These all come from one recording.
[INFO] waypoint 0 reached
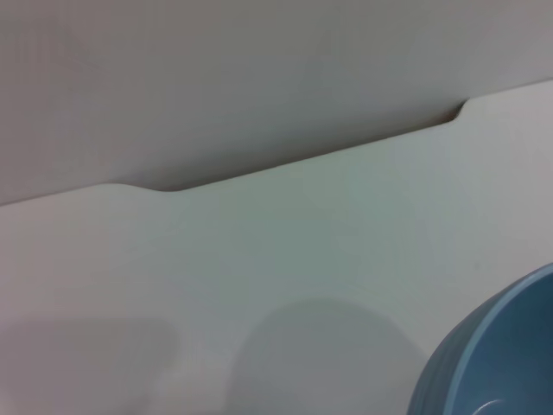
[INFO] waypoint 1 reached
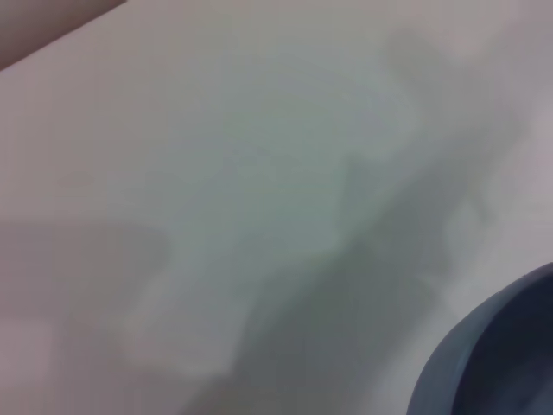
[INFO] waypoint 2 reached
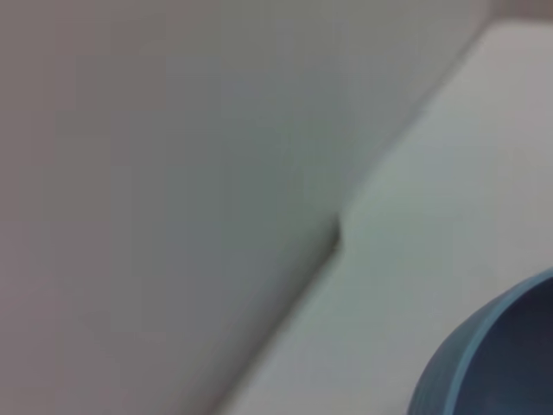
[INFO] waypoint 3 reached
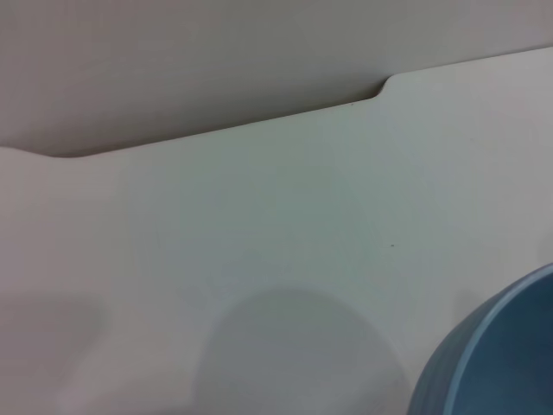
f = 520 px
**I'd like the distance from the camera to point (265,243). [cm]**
37.2

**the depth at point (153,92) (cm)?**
39.2

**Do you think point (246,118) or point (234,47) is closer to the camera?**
point (234,47)

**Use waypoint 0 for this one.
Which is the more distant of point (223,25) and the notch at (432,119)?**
notch at (432,119)

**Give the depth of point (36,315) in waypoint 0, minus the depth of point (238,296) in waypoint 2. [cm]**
-7.7

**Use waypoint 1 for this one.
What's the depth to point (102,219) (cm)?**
29.9

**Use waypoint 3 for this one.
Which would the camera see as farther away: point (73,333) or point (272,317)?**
point (272,317)

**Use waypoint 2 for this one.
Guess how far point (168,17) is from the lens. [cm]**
28.4

